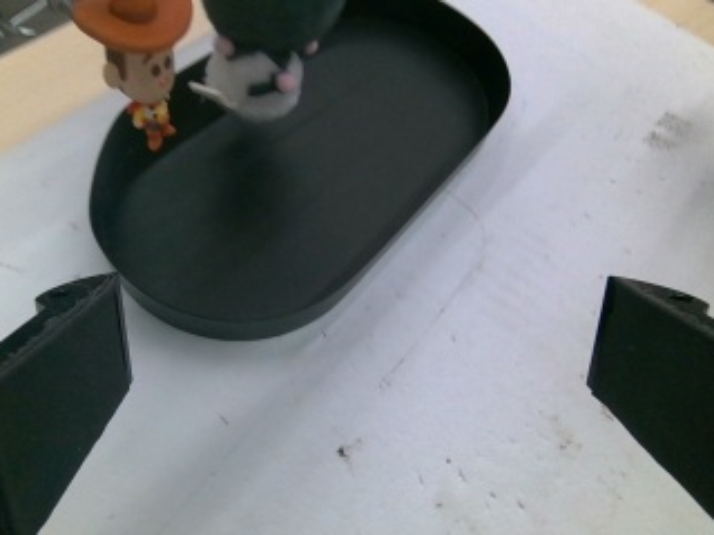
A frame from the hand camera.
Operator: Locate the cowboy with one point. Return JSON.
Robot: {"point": [139, 56]}
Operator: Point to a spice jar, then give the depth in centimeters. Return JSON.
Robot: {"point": null, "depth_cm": null}
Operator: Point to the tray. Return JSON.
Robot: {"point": [206, 235]}
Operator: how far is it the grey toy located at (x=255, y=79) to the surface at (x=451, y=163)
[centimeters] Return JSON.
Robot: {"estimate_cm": 14.6}
